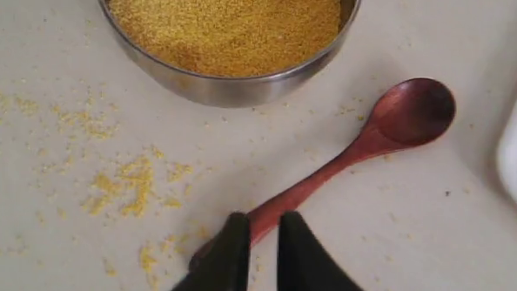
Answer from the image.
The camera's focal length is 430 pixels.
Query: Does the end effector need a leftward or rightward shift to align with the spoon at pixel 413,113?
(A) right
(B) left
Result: A
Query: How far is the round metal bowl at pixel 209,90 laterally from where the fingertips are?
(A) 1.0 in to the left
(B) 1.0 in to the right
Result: A
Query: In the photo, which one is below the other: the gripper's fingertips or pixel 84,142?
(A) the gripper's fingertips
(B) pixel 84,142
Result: A
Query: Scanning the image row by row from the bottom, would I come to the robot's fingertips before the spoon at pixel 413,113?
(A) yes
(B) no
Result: A
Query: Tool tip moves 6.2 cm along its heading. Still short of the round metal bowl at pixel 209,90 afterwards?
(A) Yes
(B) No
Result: A
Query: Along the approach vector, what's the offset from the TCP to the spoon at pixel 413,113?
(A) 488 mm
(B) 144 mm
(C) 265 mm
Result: B
